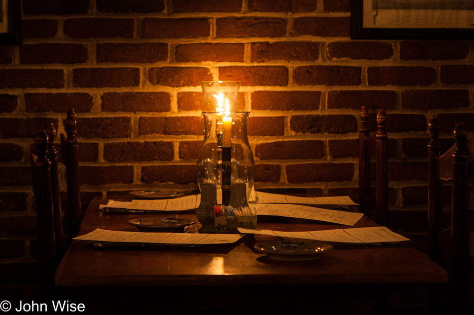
depth excess of the spot at pixel column 185, row 8 over the lit candle at pixel column 226, row 127 = 0.54 m
point-to-point distance the spot at pixel column 185, row 8–the black metal candlestick at pixel column 226, row 175 = 0.73 m
spatial distance the spot at pixel column 457, row 20 to the red brick at pixel column 132, row 52 = 0.95 m
nearer of the small white plate at pixel column 293, row 249 and the red brick at pixel column 132, row 52 = the small white plate
real distance the lit candle at pixel column 226, row 127 to the paper menu at pixel column 339, row 235 = 0.33 m
